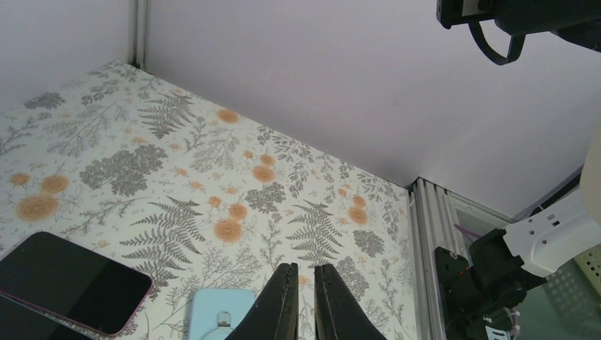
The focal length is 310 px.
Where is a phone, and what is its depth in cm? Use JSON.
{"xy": [67, 281], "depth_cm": 33.0}
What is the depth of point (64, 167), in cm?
43.4
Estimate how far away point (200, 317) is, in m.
0.350
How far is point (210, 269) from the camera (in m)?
0.407
